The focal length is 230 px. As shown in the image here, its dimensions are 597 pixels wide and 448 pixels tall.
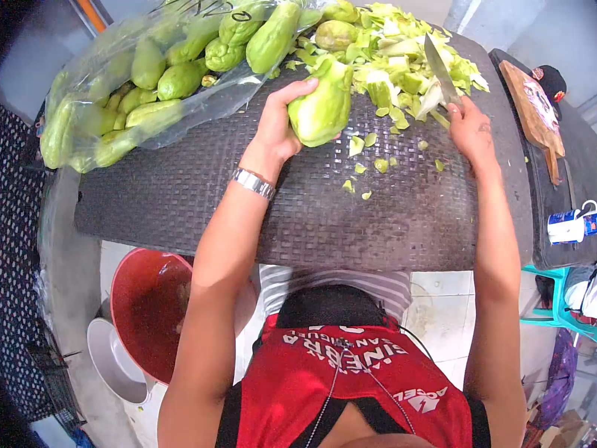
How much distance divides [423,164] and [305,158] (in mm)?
219

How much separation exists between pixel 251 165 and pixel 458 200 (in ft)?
1.216

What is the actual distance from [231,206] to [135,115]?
0.305 metres

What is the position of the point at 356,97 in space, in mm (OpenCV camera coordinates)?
(111, -251, 396)

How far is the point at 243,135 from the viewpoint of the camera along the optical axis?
405 millimetres

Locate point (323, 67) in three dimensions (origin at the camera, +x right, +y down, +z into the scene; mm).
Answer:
(33, -233, 285)

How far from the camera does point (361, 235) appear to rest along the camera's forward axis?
0.364 m

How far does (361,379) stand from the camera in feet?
0.694

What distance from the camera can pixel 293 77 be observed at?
41.4 centimetres

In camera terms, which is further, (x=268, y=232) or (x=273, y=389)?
(x=268, y=232)

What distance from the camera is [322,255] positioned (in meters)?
0.366

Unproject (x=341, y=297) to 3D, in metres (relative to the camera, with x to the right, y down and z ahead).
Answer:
(0.094, 0.166, 0.496)

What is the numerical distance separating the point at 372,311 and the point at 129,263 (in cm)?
66.0

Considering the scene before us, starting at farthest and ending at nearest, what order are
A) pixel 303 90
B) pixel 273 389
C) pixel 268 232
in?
pixel 268 232 > pixel 303 90 > pixel 273 389

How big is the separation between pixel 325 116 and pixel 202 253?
0.250m

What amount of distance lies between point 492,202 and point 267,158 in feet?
1.098

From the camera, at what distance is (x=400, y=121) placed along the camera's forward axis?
38.2 centimetres

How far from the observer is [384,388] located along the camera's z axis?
7.25 inches

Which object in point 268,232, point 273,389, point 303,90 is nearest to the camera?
point 273,389

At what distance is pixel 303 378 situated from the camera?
0.205m

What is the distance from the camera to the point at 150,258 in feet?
1.749

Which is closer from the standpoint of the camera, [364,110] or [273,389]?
[273,389]
